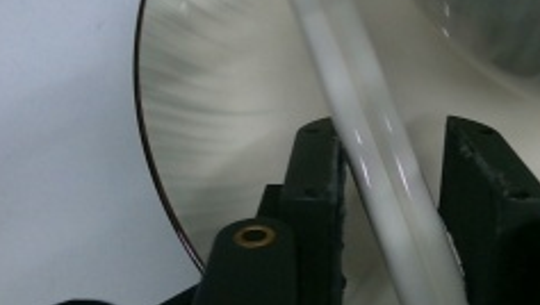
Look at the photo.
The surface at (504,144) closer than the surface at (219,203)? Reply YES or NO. YES
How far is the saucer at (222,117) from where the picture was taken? ~4.8 in
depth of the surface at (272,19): ~5.2 in
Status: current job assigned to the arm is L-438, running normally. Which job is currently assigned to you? L-438
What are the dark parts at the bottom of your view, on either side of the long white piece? Your gripper's jaws
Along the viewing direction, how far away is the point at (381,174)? ~3.5 in
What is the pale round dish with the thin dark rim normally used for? Holding or serving food
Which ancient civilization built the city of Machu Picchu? The Inca
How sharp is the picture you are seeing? It is rather soft and slightly blurry, with little fine detail.
